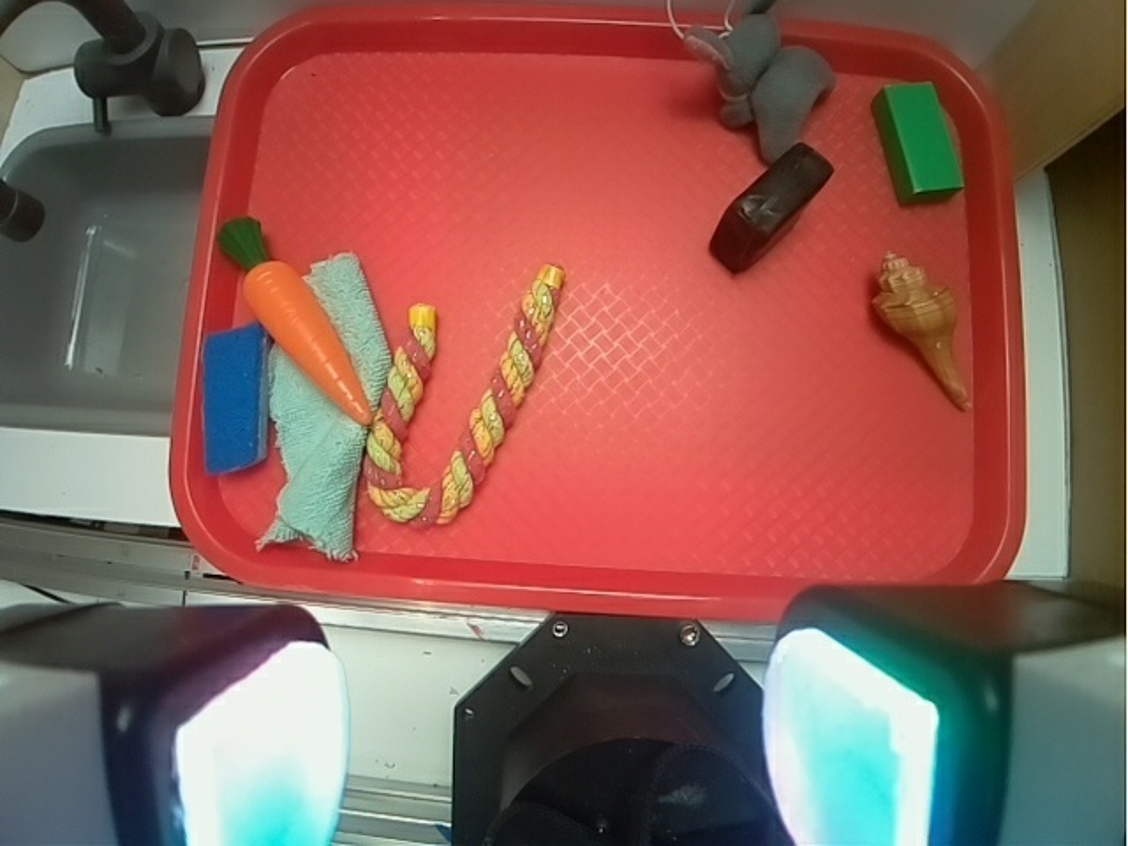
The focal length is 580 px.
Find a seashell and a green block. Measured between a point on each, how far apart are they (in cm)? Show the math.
Seashell: at (922, 323), depth ≈ 25.3 cm
Green block: at (919, 141), depth ≈ 26.9 cm
Gap across the image ≈ 9.4 cm
Depth gap = 26.9 − 25.3 = 1.6 cm
Total distance = √(gap across the image² + depth gap²) = √(9.4² + 1.6²) = 9.5 cm
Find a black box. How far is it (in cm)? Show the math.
Pixel: (771, 208)
Edges: (716, 259), (821, 155)
Apparent span = √((821 − 716)² + (259 − 155)²) = 148 px
True span ≈ 6.2 cm
Depth = focal length × true span / apparent span = 580 × 6.2 / 148 = 24.3 cm
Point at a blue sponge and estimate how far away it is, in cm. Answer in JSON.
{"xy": [231, 397], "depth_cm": 27.1}
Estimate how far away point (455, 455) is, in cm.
27.0
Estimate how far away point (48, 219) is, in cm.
30.6
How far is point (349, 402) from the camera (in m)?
0.264
